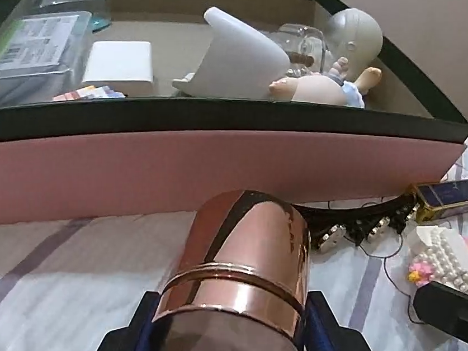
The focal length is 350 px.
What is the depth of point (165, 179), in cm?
13.6
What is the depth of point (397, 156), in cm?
16.2
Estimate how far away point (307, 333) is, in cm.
10.1
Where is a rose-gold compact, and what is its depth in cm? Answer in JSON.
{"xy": [233, 298], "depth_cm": 9.0}
